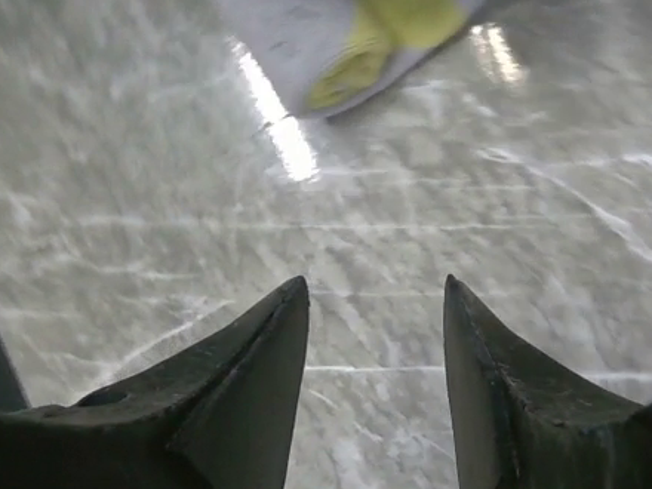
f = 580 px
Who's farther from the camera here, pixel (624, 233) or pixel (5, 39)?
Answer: pixel (5, 39)
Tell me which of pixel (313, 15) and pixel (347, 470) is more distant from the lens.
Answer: pixel (347, 470)
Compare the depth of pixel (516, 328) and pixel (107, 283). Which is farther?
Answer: pixel (107, 283)
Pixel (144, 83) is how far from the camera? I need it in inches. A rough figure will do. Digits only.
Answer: 13
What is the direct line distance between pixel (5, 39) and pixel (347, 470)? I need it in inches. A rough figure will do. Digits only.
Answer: 12
